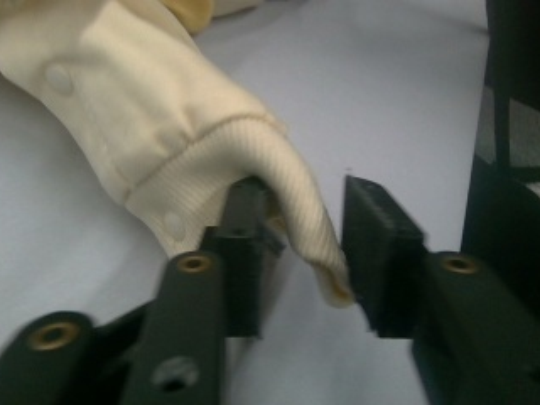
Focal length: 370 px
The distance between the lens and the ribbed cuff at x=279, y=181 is ten centimetres.
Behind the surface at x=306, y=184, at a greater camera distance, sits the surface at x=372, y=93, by ten centimetres.
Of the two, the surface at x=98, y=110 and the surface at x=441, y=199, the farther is the surface at x=441, y=199.
